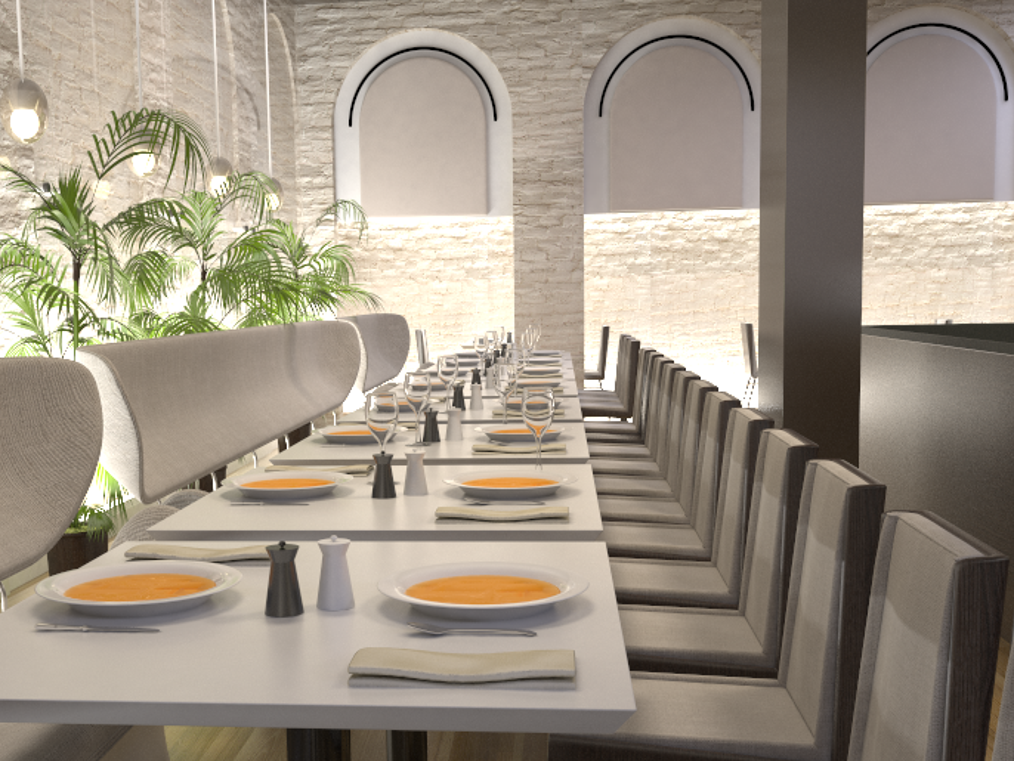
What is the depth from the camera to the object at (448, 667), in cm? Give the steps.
Edges: (348, 664), (574, 667)
Actual size parallel to the image plane ≈ 28.3 cm
Apparent size = √((574 - 348)² + (667 - 664)²) = 226 px
Focal length ≈ 1310 px
Distance = focal length × actual size / apparent size = 1310 × 28.3 / 226 = 164.0 cm
